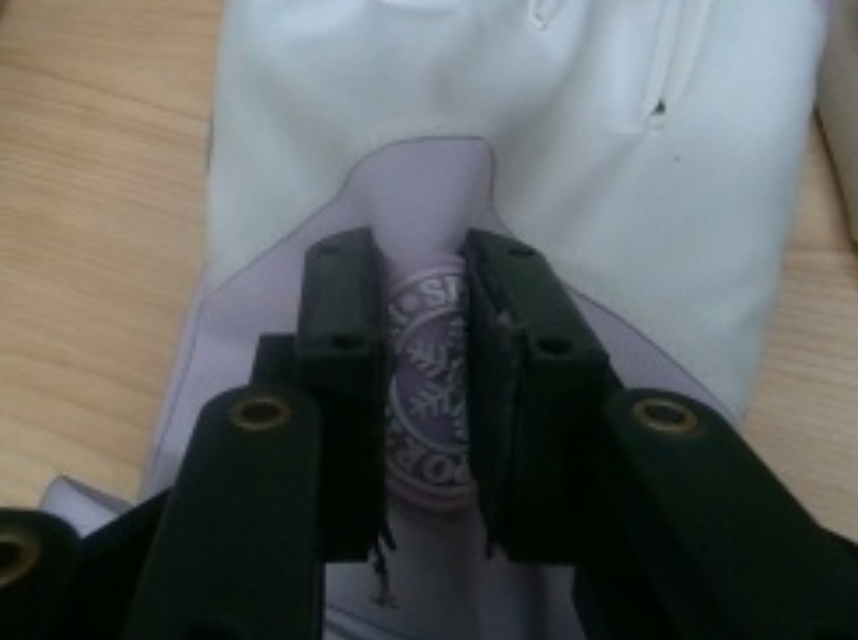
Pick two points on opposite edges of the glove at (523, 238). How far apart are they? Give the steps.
True size: about 10.8 cm
Endpoints: (212, 179), (776, 286)
Size in pixels = sqrt((776 - 212)^2 + (286 - 179)^2) = 574 px
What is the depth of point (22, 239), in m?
0.234
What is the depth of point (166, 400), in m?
0.184
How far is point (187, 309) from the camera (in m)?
0.212
